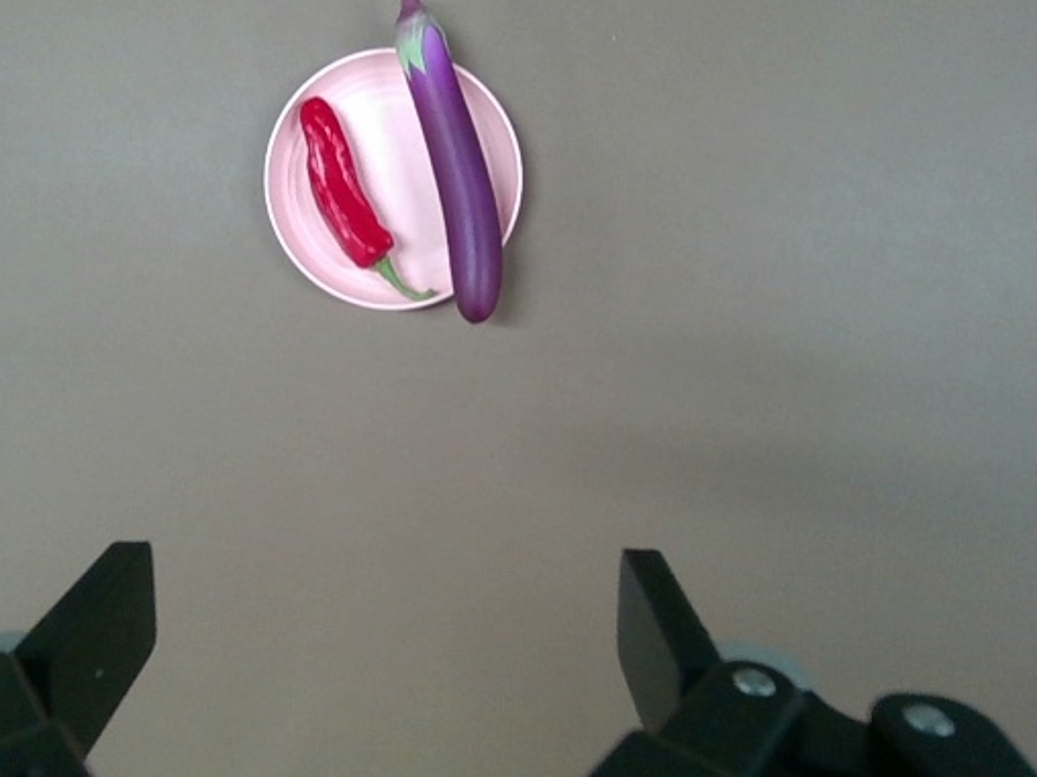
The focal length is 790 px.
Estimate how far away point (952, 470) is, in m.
0.614
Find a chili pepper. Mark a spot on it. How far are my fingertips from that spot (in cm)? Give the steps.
Where the fingertips would meet: pixel (387, 595), depth ≈ 16.4 cm
Chili pepper: pixel (364, 241), depth ≈ 59.4 cm
Ahead = object depth − fingertip depth = 59.4 − 16.4 = 43.0 cm
Right of the fingertips ≈ -4.4 cm
Down from the fingertips ≈ -10.3 cm
Total distance = √(ahead² + right² + down²) = √(43.0² + (-4.4)² + (-10.3)²) = 44.4 cm
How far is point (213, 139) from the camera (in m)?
0.636
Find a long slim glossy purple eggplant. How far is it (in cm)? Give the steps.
Pixel: (468, 206)
Edges: (429, 152), (479, 140)
Size in pixels = √((479 − 429)² + (152 − 140)²) = 51 px
Real size ≈ 3.6 cm
Distance = focal length × real size ÷ size in pixels = 790 × 3.6 ÷ 51 = 55.8 cm
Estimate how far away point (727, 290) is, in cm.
61.7
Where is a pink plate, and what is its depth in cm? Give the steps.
Pixel: (364, 84)
Edges: (318, 71), (381, 308)
Size in pixels = √((381 − 318)² + (308 − 71)²) = 245 px
Real size ≈ 18.9 cm
Distance = focal length × real size ÷ size in pixels = 790 × 18.9 ÷ 245 = 60.9 cm
